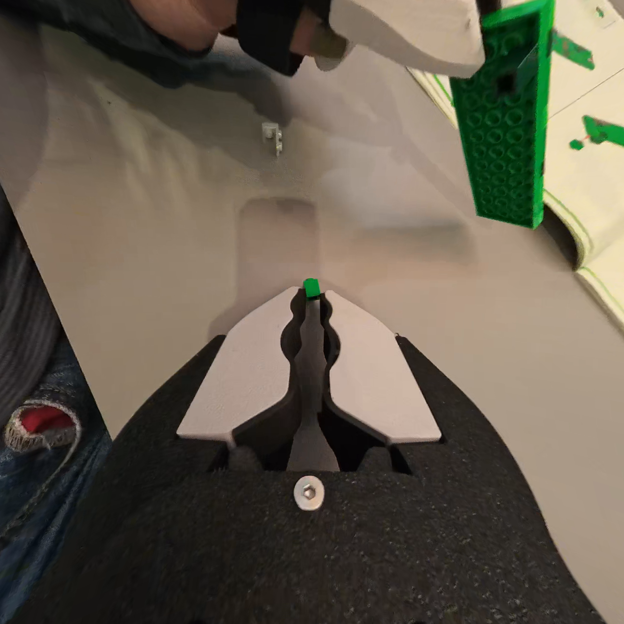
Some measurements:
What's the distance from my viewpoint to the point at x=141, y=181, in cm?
15
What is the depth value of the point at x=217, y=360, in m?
0.08
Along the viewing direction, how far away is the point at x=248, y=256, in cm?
15
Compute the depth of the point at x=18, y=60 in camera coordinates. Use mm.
155
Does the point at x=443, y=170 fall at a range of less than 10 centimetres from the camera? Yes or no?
no
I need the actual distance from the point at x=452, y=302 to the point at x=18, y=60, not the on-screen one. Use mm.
299
